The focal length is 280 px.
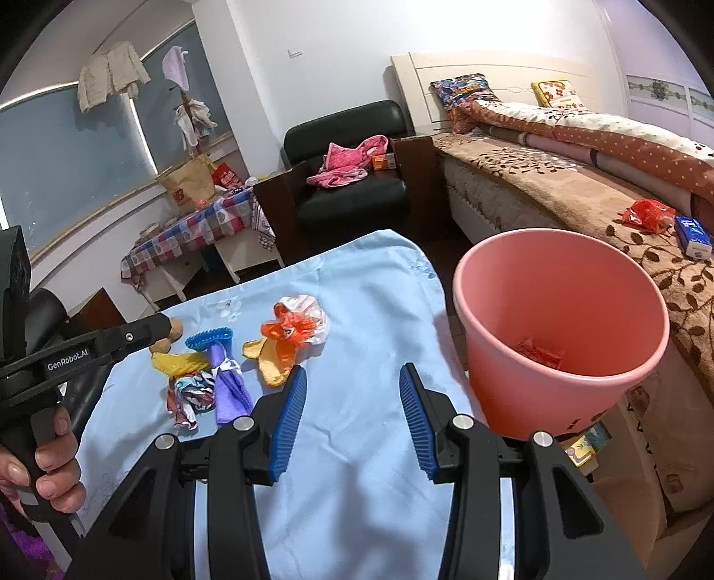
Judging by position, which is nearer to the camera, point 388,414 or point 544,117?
point 388,414

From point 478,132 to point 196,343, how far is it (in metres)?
1.522

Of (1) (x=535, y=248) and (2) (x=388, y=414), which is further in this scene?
(1) (x=535, y=248)

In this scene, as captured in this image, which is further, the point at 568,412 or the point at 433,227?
the point at 433,227

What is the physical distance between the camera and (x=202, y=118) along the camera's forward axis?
4.520 feet

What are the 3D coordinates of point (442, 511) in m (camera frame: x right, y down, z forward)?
(0.050, 0.120, 0.120)

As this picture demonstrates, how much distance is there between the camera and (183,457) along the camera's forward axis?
63 millimetres

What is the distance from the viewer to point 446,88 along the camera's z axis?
123.4 centimetres

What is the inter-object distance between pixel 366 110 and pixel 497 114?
89.7 centimetres

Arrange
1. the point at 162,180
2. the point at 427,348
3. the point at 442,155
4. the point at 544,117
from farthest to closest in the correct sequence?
the point at 162,180 > the point at 442,155 > the point at 544,117 > the point at 427,348

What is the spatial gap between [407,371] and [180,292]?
2057 millimetres

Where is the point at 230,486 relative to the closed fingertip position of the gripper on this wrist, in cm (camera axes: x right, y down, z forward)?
(-3.2, 0.8, -7.8)

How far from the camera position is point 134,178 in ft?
5.206

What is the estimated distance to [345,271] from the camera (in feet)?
1.170

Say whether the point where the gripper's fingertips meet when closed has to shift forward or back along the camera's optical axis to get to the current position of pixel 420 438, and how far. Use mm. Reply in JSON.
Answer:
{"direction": "back", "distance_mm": 47}

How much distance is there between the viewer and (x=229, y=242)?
57.98 inches

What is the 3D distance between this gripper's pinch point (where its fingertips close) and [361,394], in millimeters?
95

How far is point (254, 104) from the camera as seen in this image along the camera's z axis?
143.7 cm

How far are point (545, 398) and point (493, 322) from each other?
178mm

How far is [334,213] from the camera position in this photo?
1.264 meters

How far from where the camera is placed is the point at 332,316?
308 mm

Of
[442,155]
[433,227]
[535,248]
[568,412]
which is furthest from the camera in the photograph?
[433,227]

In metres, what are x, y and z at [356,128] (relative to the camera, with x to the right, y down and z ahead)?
(0.010, -1.082, 1.455)

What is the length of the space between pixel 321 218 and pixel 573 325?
46.79 inches

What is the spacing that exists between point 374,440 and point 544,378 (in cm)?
12.3

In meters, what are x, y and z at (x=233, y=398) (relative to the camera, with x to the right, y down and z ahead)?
(-0.112, 0.087, 0.224)

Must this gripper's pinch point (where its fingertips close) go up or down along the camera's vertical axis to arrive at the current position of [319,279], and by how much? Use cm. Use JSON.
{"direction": "up", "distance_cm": 6.8}
